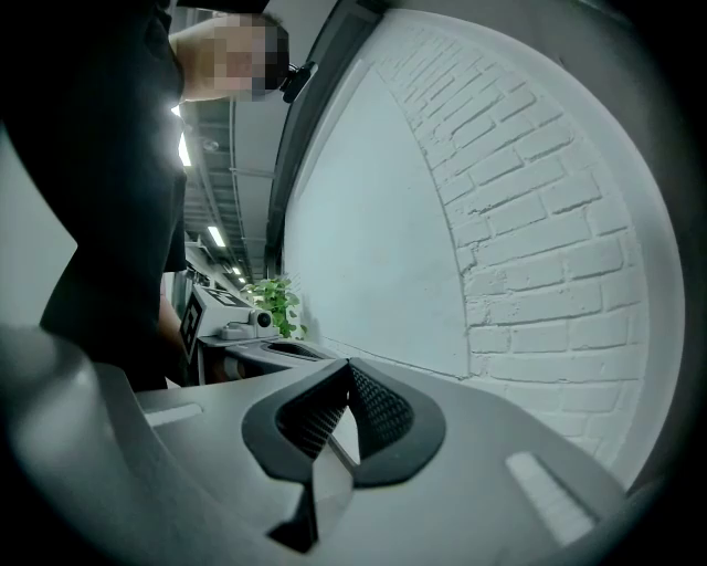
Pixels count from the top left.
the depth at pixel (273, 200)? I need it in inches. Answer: 103.3 inches
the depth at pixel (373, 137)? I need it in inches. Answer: 26.3 inches
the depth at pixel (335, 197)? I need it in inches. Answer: 41.0 inches
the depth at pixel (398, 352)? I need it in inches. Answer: 22.5 inches
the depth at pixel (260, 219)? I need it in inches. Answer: 114.7 inches
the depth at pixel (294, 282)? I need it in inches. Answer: 83.8 inches
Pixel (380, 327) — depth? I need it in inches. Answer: 26.0 inches
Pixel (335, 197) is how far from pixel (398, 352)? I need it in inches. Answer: 38.8 inches
